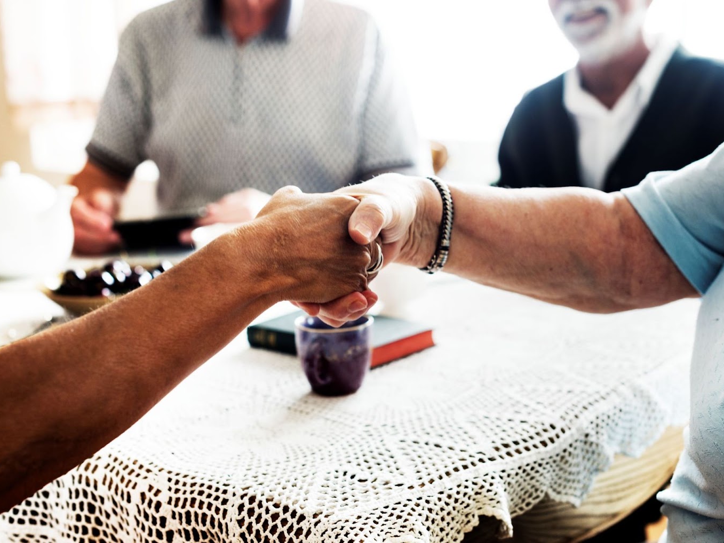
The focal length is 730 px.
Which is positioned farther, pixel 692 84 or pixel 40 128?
pixel 40 128

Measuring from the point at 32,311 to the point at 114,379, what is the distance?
574 millimetres

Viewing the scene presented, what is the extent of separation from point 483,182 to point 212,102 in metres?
0.84

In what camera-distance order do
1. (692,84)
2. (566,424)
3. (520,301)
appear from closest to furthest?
(566,424)
(520,301)
(692,84)

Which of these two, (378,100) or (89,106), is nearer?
(378,100)

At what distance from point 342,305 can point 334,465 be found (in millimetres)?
215

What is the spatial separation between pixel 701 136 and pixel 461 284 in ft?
2.08

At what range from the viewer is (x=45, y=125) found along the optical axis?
3943mm

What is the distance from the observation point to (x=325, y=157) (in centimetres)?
192

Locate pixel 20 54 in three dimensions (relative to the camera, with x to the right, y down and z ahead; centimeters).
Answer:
(-183, -116, 390)

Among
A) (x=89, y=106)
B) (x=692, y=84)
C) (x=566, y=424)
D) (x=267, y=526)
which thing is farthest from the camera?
(x=89, y=106)

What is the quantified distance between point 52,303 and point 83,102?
289cm

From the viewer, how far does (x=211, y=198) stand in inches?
77.3

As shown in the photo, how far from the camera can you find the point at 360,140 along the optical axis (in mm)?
1902

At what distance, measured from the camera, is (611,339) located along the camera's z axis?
989 millimetres

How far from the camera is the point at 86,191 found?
1.82 m

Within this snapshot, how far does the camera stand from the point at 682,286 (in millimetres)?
887

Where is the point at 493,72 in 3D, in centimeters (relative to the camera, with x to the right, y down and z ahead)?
(39, -59, 217)

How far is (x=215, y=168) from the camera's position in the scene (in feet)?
6.40

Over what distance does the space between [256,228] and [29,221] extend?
0.64 m

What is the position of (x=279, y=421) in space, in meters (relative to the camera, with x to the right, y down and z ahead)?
(-0.08, 0.15, 0.75)

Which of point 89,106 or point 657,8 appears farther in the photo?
point 89,106

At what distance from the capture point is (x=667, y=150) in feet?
5.05
